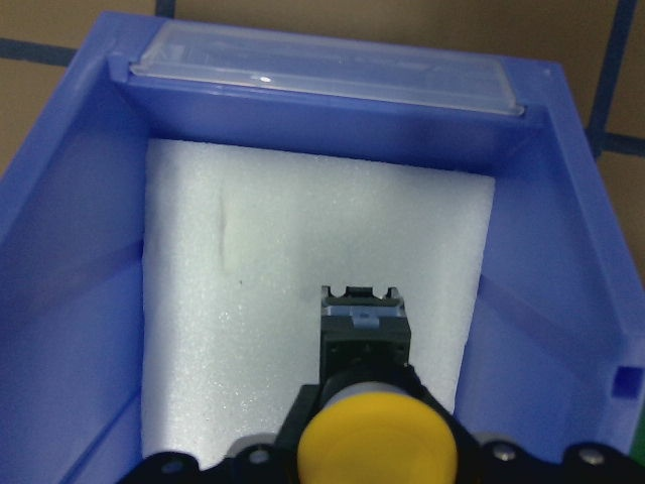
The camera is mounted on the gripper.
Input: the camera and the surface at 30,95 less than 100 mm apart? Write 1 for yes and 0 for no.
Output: 0
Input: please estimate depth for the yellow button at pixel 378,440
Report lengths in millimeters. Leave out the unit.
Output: 110
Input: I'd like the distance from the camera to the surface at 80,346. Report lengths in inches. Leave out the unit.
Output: 7.4
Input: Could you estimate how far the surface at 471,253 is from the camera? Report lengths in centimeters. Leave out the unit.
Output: 23.5
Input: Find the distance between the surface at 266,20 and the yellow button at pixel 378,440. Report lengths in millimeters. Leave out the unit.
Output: 214
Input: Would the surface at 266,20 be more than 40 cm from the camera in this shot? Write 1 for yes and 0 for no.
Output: 0
